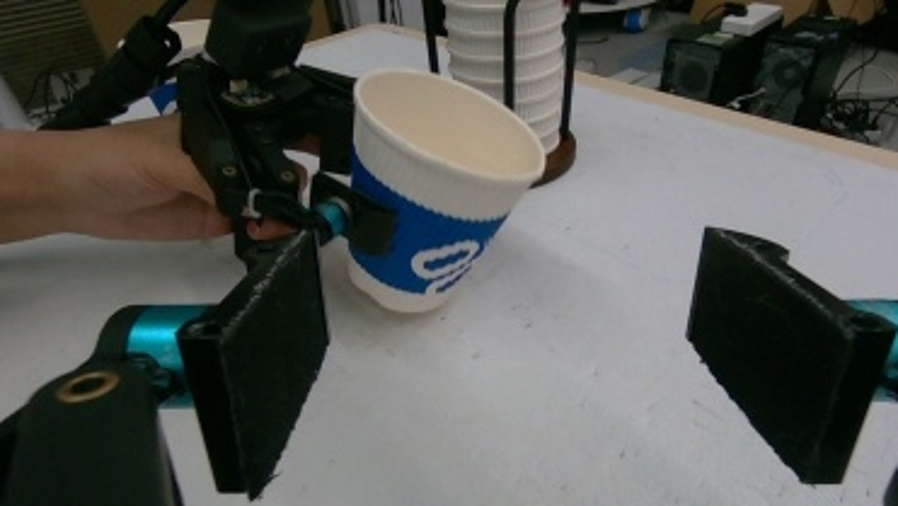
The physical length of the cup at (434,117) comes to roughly 10.5cm.
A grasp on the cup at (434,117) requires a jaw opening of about 6.7cm.
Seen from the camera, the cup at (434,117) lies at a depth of 25.1cm.
